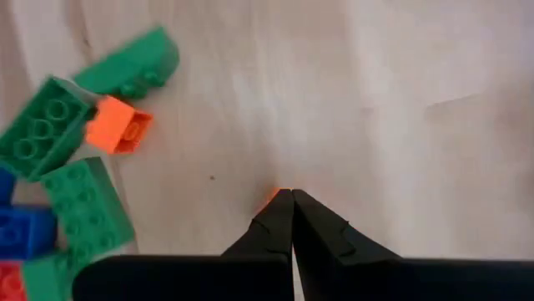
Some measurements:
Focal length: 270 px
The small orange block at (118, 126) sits 0.154 meters from the camera.
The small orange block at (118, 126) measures 0.031 meters across.
